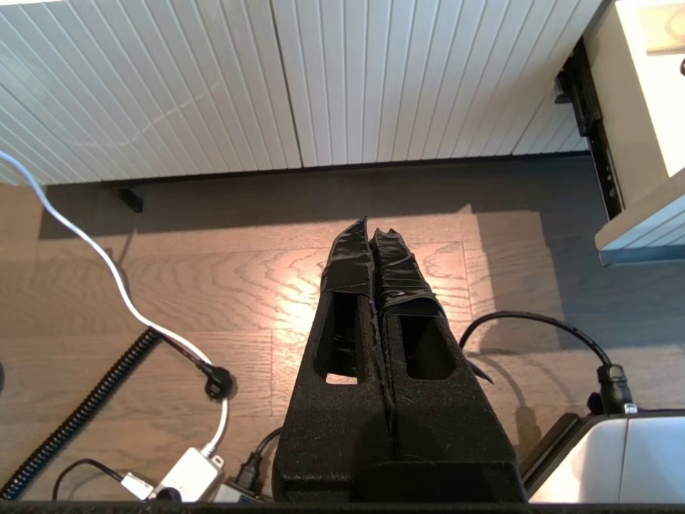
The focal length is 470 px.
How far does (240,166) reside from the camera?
0.650 metres

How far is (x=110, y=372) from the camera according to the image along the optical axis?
2.185ft

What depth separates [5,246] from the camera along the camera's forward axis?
29.69 inches

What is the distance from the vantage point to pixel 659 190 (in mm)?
385

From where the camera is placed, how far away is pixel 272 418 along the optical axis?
2.193ft

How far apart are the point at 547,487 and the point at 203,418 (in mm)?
456

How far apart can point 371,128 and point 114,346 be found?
502mm

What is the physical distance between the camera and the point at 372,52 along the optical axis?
0.470 metres

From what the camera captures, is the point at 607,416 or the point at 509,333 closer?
the point at 607,416

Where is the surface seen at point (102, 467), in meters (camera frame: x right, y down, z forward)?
(-0.341, 0.299, 0.639)

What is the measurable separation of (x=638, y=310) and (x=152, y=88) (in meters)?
0.739

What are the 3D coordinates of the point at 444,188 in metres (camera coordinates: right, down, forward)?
(0.170, -0.116, 0.796)

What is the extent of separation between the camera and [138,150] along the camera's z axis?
0.593 m

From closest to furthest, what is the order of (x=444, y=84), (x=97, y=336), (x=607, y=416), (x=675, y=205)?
(x=675, y=205), (x=607, y=416), (x=444, y=84), (x=97, y=336)

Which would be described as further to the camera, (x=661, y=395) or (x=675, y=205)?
(x=661, y=395)

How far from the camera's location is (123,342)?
702mm

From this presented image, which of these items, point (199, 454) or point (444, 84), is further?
point (199, 454)

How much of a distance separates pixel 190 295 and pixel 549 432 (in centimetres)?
56.8

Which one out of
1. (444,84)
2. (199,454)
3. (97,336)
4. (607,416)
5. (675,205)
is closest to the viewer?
(675,205)

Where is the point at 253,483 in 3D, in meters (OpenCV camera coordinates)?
(-0.121, 0.307, 0.620)

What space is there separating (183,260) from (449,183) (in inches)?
18.24

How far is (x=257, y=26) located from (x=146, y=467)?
591 mm

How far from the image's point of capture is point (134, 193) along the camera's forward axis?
78.9 cm
